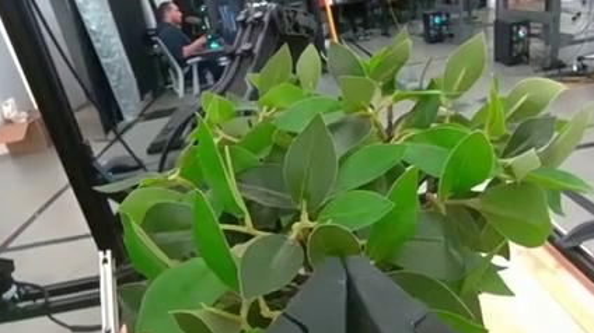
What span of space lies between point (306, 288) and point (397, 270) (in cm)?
7.8

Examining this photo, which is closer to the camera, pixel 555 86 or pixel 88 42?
pixel 555 86

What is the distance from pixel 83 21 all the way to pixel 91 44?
23.8cm

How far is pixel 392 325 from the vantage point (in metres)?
0.069

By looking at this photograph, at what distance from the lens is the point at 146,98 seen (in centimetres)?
558.2

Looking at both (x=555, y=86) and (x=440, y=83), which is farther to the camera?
(x=440, y=83)

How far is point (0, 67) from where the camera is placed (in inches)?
215.72

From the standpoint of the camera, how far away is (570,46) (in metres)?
4.836

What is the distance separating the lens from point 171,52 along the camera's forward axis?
192.98 inches

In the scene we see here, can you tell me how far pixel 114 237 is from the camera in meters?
0.750

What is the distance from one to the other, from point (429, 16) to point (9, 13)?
6.594m

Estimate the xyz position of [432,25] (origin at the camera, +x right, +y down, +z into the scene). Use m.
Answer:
(1.927, -1.995, 6.591)

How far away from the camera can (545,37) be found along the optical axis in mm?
4841

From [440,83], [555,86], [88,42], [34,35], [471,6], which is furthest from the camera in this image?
[471,6]

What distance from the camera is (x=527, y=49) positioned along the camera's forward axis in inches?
196.43

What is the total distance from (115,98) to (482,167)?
5507 millimetres

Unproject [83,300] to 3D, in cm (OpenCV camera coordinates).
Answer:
(-38.4, 24.1, 79.8)

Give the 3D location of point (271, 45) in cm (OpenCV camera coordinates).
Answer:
(-3.3, -15.4, 59.4)

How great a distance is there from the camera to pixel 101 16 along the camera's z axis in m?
5.164

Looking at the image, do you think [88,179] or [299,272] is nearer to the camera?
[299,272]

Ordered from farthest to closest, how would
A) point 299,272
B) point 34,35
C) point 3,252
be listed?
point 3,252
point 34,35
point 299,272

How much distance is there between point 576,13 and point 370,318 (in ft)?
18.832

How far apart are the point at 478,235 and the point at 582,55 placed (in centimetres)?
521.5
